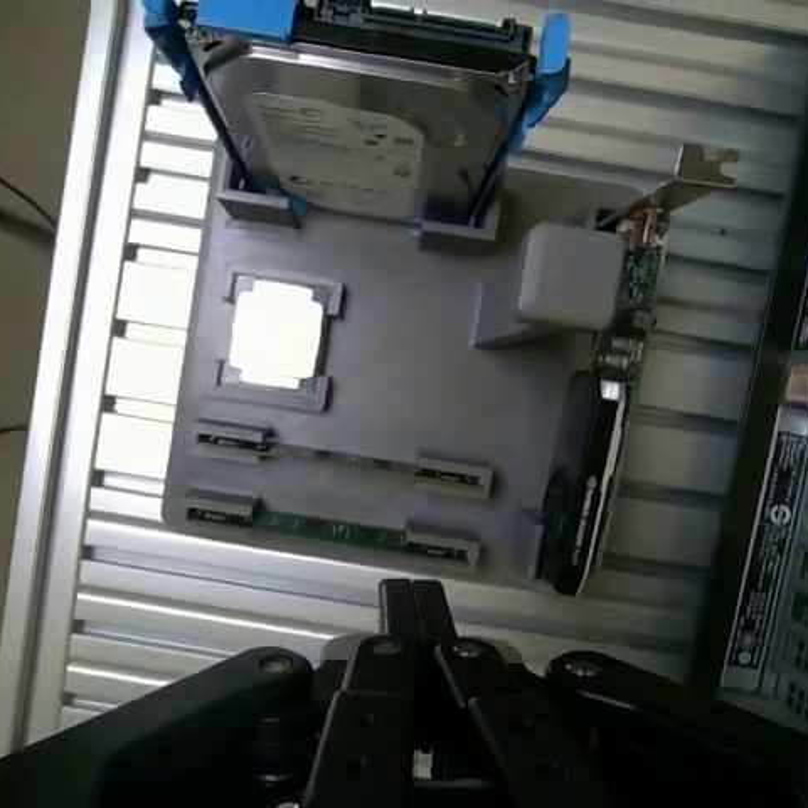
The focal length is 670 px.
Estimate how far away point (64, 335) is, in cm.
34.2
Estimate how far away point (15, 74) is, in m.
1.205
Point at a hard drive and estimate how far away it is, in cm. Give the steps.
Position in the image: (347, 105)
Opposite edges: (190, 96), (536, 122)
Size in the image = √((536 − 190)² + (122 − 96)²) = 347 px
Actual size ≈ 11.4 cm
Distance from the camera = focal length × actual size ÷ size in the image = 670 × 11.4 ÷ 347 = 22.0 cm
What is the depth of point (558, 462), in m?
0.299
